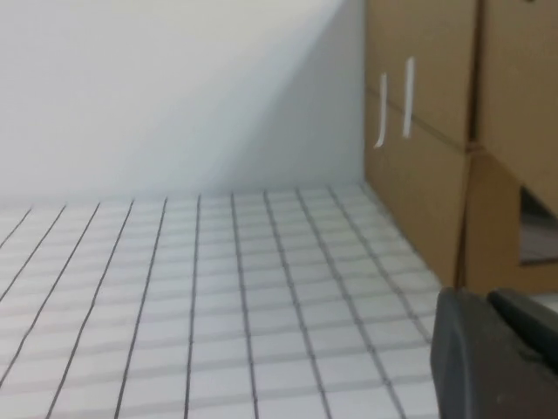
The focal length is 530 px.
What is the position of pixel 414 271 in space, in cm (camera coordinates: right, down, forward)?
(13.0, 5.4, 51.8)

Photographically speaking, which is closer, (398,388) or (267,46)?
(398,388)

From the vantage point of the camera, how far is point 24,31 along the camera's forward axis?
631 mm

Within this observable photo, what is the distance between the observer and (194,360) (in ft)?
1.347

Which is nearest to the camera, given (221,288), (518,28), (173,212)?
(518,28)

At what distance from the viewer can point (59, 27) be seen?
0.633 meters

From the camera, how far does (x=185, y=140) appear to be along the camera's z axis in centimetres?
70.2

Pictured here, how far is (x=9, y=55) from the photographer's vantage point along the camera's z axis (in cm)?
64.1

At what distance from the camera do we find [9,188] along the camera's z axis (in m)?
0.705

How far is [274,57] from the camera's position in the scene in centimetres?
67.1

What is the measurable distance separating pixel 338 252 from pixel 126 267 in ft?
0.738

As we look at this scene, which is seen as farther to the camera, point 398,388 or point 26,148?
point 26,148

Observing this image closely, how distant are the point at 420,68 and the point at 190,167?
34.7cm

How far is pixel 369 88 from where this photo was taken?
0.674m

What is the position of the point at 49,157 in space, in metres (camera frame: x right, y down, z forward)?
(-0.300, -0.075, 0.694)

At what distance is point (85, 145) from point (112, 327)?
31.8 centimetres

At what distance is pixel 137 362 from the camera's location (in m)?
0.411

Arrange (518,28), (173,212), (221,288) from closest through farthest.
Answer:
(518,28), (221,288), (173,212)

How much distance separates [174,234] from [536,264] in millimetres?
391

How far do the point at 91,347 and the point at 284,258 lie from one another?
0.698 feet

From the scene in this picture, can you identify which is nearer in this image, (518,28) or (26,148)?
(518,28)

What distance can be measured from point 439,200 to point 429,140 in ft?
0.178

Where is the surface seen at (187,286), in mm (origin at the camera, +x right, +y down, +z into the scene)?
(-91, 70, 519)
